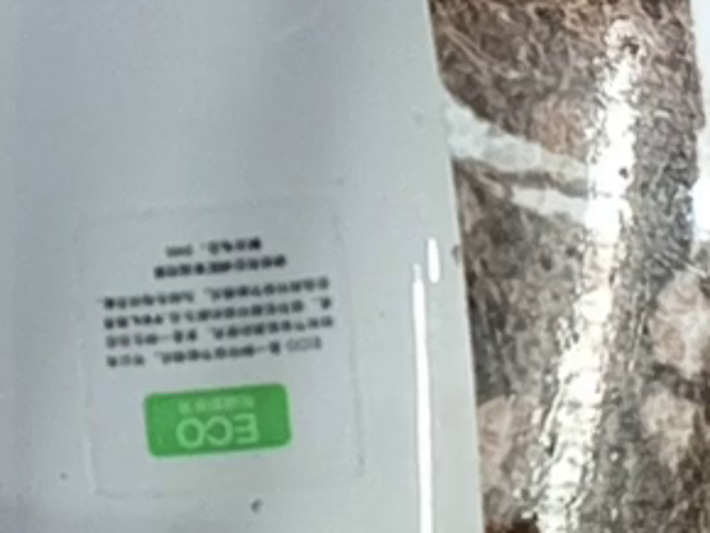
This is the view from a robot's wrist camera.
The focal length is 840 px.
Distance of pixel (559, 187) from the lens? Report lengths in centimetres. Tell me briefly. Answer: 11.0 cm.
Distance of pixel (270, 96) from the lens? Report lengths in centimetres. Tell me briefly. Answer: 8.9 cm.
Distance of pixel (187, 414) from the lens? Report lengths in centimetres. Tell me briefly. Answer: 8.5 cm.
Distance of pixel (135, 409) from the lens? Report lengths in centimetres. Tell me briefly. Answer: 8.4 cm.
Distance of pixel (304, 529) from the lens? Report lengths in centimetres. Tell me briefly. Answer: 8.5 cm.
